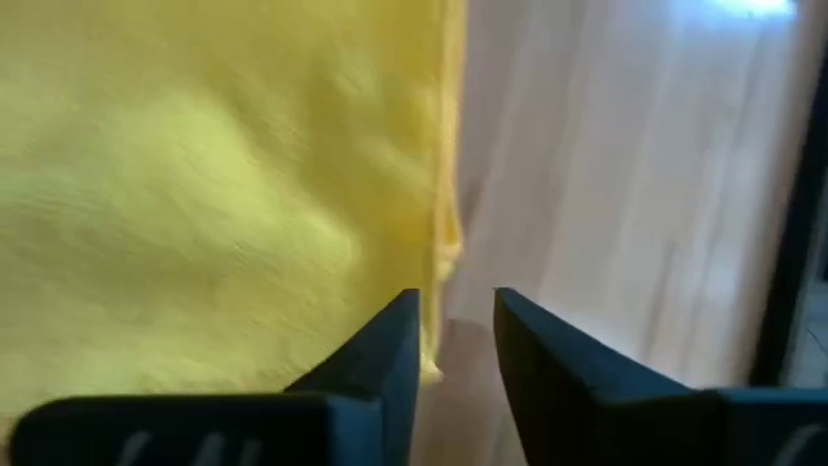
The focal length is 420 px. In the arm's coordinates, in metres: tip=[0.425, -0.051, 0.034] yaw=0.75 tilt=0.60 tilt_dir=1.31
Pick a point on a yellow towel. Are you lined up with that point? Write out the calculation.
Yellow towel: at (228, 128)
Where the gripper would land if lowered vertically: (386, 282)
Offset right in the image ≈ -0.049 m
Offset up in the image ≈ 0.047 m
Image right, in the arm's axes = (cos(yaw), sin(yaw)) = (cos(0.75), sin(0.75)) = (0.732, 0.682)
Image up, in the arm's axes = (-sin(yaw), cos(yaw)) = (-0.682, 0.732)
Move = offset right × image right + offset up × image up = -0.049 × (0.732, 0.682) + 0.047 × (-0.682, 0.732) = (-0.068, 0.001) m
New position = tip + move = (0.425, -0.051) + (-0.068, 0.001) = (0.357, -0.050) m
Distance to move = √((-0.068)² + 0.001²) = 0.068 m
Lined up (within 0.02 m)? 0.068 ≥ 0.02, so no
